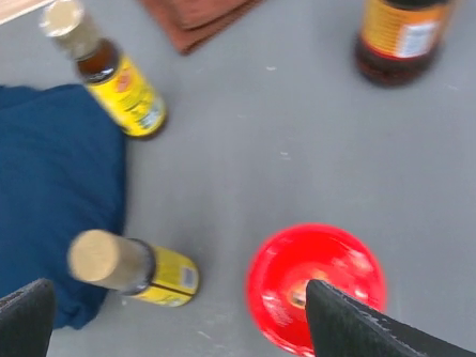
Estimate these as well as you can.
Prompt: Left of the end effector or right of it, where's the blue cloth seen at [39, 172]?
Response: Left, as far as I can tell.

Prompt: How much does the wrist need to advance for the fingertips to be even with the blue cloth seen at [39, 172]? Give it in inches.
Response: The blue cloth seen at [39, 172] is 8.1 inches ahead.

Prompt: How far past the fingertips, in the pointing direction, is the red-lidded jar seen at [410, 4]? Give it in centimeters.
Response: Something like 18.9 centimeters.

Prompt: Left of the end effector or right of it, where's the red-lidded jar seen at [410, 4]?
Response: From what I can see, right.

